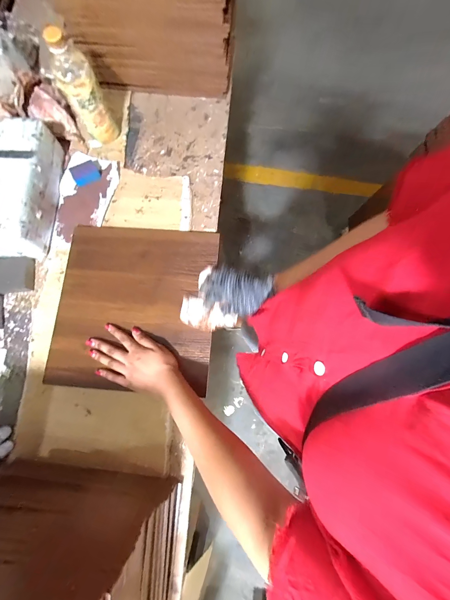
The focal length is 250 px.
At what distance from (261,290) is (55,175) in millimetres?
533

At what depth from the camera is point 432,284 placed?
17.1cm

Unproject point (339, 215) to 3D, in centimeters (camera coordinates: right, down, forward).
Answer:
(71.0, -52.5, 155.1)

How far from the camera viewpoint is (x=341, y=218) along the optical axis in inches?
61.08

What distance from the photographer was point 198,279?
51.0 cm

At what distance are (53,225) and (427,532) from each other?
2.328ft

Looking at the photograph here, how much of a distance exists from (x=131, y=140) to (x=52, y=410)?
0.618 m

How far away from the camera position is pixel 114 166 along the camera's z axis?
588mm

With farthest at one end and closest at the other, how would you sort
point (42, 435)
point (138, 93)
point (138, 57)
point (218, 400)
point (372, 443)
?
1. point (218, 400)
2. point (138, 93)
3. point (138, 57)
4. point (42, 435)
5. point (372, 443)

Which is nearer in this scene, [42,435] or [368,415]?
[368,415]

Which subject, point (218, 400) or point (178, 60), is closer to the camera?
point (178, 60)

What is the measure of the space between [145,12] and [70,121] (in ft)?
0.913

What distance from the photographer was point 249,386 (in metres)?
0.428

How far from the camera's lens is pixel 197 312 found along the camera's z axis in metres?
0.488

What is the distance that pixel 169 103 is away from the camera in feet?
2.117

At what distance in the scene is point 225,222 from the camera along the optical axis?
1520 mm

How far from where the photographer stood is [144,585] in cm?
33.6

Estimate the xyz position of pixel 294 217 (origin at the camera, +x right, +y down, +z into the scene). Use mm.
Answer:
(433, -510, 1554)

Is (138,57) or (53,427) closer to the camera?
(53,427)

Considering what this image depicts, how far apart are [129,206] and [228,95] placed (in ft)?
1.274

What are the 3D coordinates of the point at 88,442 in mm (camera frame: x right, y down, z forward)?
(-259, 272, 477)

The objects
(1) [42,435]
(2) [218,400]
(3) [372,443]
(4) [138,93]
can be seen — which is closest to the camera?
(3) [372,443]

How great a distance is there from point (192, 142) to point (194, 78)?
147 mm
